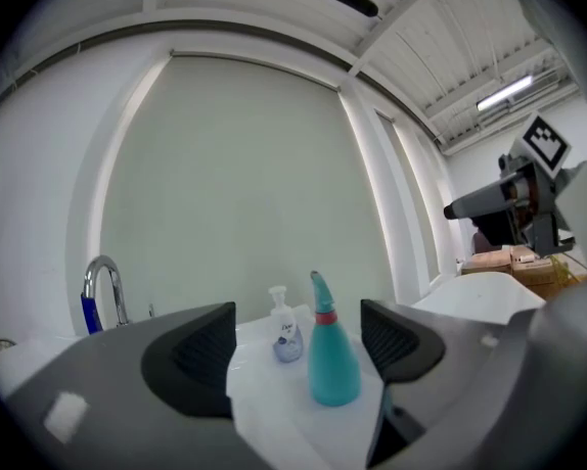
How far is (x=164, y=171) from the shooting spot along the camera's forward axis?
0.492m

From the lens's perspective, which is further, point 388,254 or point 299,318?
point 388,254

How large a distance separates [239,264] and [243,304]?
6.08 inches

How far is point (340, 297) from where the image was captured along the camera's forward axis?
0.714 meters

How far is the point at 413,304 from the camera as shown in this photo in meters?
0.724

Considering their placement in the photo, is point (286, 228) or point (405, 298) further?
point (405, 298)

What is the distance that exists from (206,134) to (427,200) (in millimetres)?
2065

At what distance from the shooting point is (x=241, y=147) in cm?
65.6

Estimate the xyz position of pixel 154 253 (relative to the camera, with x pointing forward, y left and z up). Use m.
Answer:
(0.439, 0.486, -0.071)

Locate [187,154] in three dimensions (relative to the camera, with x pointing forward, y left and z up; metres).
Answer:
(0.543, 0.458, 0.341)

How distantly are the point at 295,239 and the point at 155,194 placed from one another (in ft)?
1.963

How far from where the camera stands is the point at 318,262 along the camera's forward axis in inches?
27.76

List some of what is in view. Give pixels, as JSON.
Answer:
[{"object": "spray bottle", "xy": [330, 363]}]

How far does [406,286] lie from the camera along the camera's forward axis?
83.4 cm

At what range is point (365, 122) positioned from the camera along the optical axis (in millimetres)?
979

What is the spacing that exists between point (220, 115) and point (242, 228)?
0.619m

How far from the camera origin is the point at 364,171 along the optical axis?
3.315ft

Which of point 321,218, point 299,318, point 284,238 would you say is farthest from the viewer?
point 321,218
